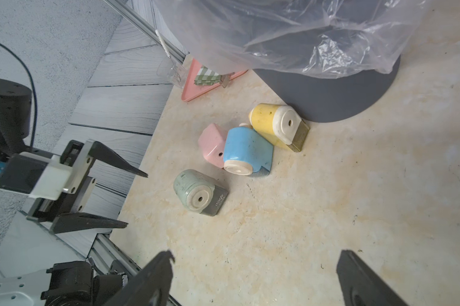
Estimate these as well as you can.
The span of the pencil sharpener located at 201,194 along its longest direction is 99 millimetres.
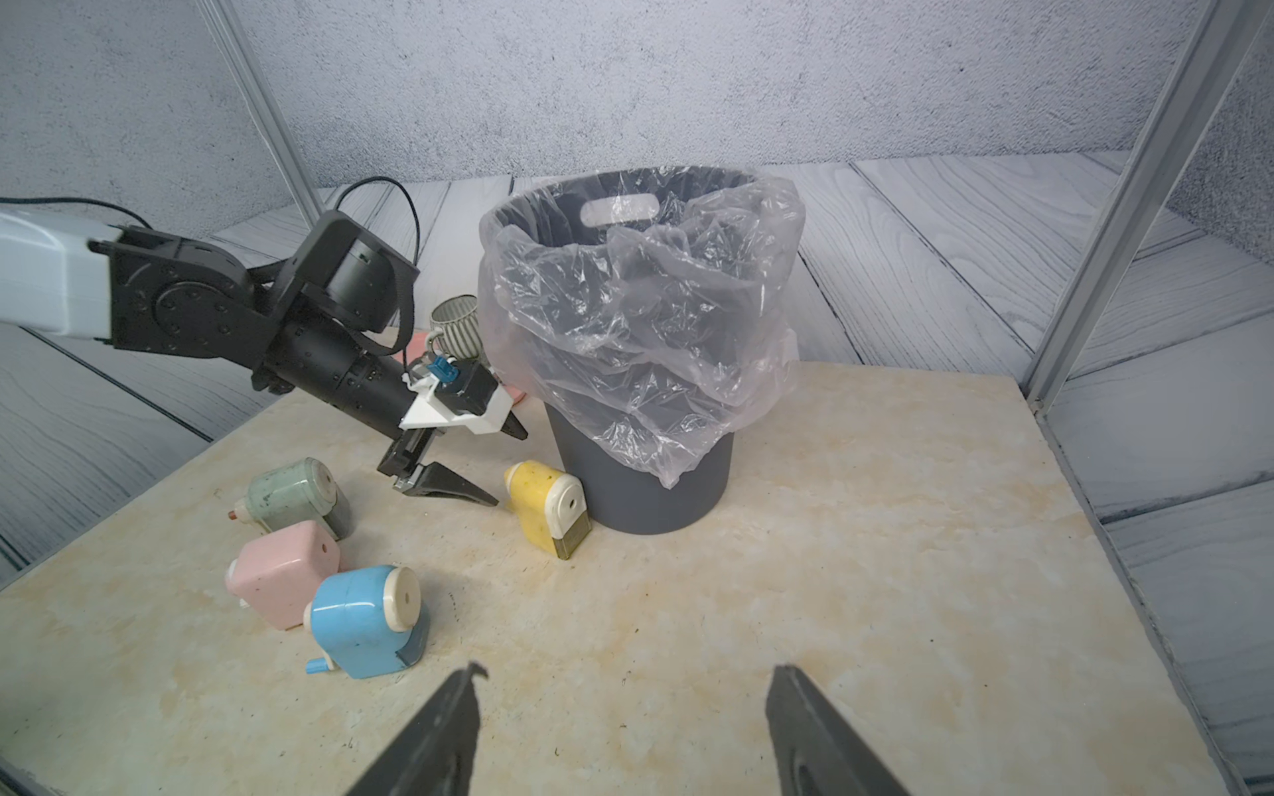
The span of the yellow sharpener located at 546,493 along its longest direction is 94 millimetres.
